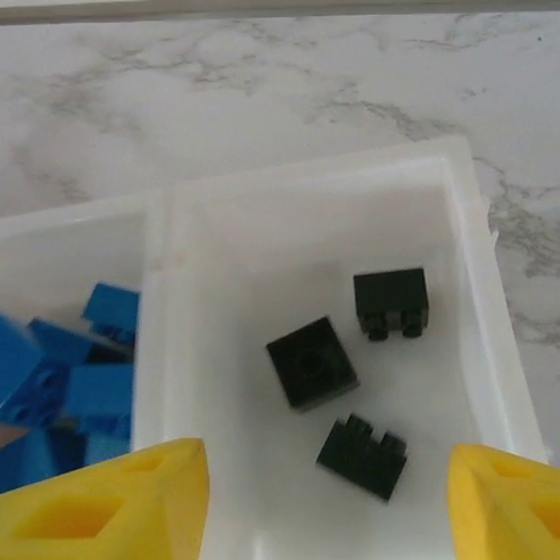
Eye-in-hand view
**Question:** Will the fingertips go beyond the blue brick located at 73,348 if the gripper is pushed forward 8.7in? (Y/N)
**Answer:** Y

**Question:** The gripper won't move. Which way, right or left in this image, does the blue brick located at 73,348 have to travel to get in line with it?
**Answer:** right

